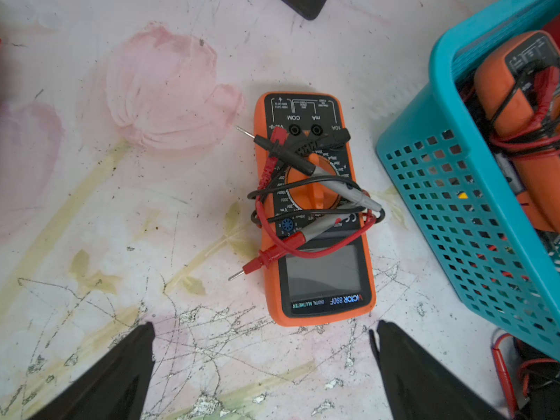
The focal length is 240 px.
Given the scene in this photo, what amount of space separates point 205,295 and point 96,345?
3.13 inches

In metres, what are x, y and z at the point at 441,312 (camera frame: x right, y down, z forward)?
(0.163, 0.097, 0.252)

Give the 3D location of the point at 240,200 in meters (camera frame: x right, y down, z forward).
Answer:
(-0.035, -0.008, 0.203)

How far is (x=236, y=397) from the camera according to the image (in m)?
0.19

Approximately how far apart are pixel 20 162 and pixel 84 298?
10.3 centimetres

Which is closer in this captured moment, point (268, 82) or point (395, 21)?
point (268, 82)

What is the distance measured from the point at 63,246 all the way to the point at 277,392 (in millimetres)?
194

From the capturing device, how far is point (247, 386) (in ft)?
0.62

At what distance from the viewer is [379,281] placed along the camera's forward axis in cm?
23.5

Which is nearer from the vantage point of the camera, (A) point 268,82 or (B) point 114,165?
(B) point 114,165

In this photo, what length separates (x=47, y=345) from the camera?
0.15 meters

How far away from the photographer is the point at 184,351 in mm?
178

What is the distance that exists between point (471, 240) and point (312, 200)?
0.13 m

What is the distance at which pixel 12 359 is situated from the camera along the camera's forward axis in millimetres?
146

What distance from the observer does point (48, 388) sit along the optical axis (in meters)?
0.15

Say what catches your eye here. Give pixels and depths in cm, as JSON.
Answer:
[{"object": "orange multimeter", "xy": [315, 203], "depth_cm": 17.4}, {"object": "mat", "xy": [43, 217], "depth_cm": 15.9}]

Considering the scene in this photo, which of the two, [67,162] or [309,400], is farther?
[309,400]

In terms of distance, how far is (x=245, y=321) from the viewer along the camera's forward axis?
19.4 centimetres
